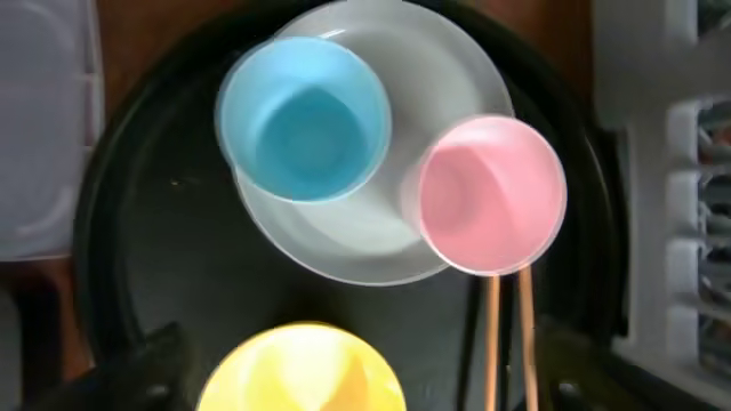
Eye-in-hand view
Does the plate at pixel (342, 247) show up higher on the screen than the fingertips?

yes

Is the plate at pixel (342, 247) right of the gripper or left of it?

left

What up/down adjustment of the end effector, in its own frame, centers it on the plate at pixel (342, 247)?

65 mm down

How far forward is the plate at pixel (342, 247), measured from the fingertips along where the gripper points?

146 mm

